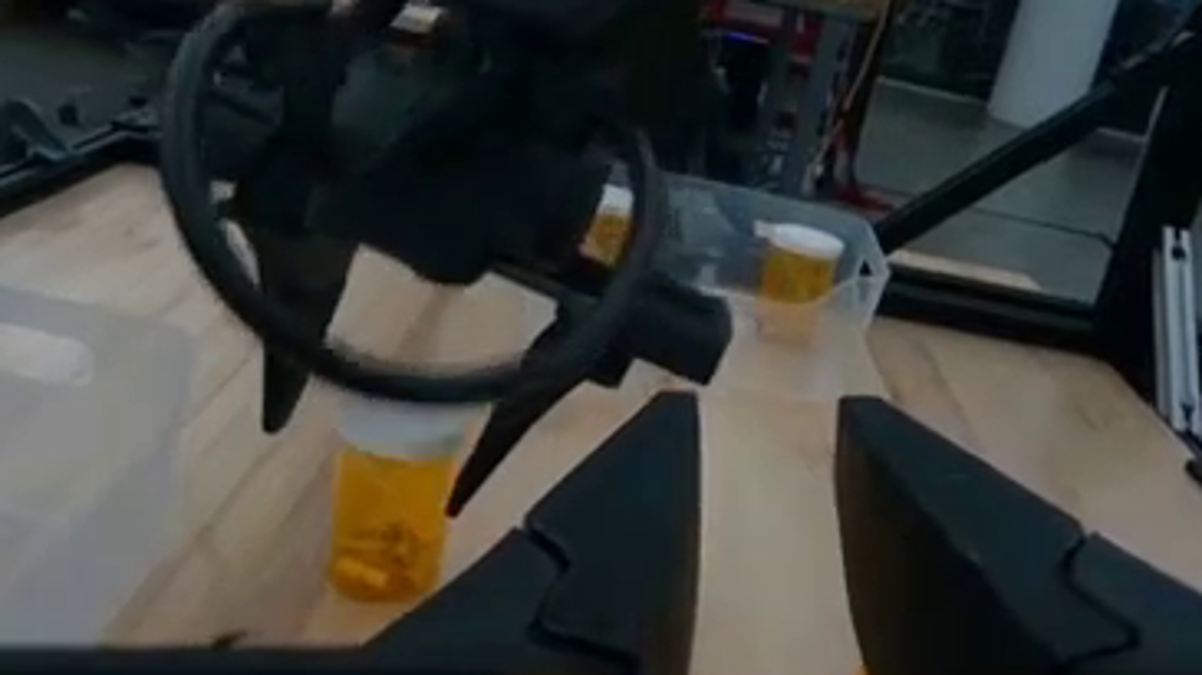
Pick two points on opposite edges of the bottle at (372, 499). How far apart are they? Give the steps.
Physical span ≈ 3.8 cm
Opposite edges: (333, 495), (444, 509)
Apparent span = √((444 - 333)² + (509 - 495)²) = 112 px
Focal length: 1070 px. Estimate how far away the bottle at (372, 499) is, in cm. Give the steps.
Distance from the camera = focal length × physical span / apparent span = 1070 × 3.8 / 112 = 36.3 cm
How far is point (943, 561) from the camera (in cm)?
7.4
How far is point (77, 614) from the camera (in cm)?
33.4
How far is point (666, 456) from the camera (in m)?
0.089
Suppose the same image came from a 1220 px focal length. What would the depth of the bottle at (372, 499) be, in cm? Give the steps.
Distance from the camera = focal length × physical span / apparent span = 1220 × 3.8 / 112 = 41.4 cm
